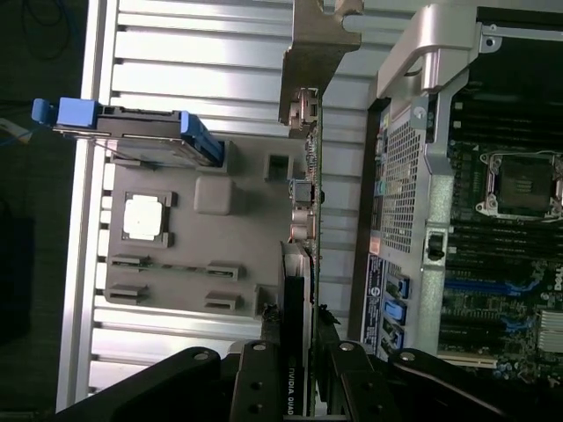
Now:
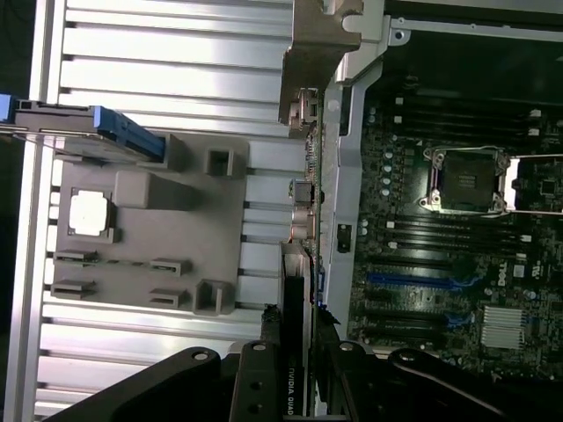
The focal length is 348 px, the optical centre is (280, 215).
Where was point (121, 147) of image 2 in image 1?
[194, 152]
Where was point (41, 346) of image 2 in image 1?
[93, 351]
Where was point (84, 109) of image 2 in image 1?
[167, 114]
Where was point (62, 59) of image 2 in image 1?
[114, 62]
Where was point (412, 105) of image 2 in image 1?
[470, 110]
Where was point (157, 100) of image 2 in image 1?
[209, 104]
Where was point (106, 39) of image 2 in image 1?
[158, 42]
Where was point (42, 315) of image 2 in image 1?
[94, 319]
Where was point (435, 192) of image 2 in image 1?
[492, 196]
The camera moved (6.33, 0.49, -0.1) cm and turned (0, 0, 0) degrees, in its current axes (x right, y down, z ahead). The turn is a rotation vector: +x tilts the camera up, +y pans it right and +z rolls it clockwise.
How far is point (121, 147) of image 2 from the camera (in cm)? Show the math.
Same point in image 1: (194, 152)
Lens distortion: small
With the camera's turn undone = (194, 152) rotated by (0, 0, 0) degrees = (194, 152)
Shift in x = 194 - 121 = 73 px
Pixels from centre = 194 - 280 = -86 px
Depth = (focal length * move right - pixels from centre * move ahead) / shift = (348 * 6.33 - (-86) * (-0.1)) / 73 = (2202.84 - 8.6) / 73 = 2194.24 / 73 = 30.1 cm
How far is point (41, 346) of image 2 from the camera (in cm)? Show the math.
Same point in image 1: (93, 351)
Lens distortion: small
With the camera's turn undone = (93, 351) rotated by (0, 0, 0) degrees = (93, 351)
Shift in x = 93 - 41 = 52 px
Pixels from centre = 93 - 280 = -187 px
Depth = (focal length * move right - pixels from centre * move ahead) / shift = (348 * 6.33 - (-187) * (-0.1)) / 52 = (2202.84 - 18.7) / 52 = 2184.14 / 52 = 42.0 cm
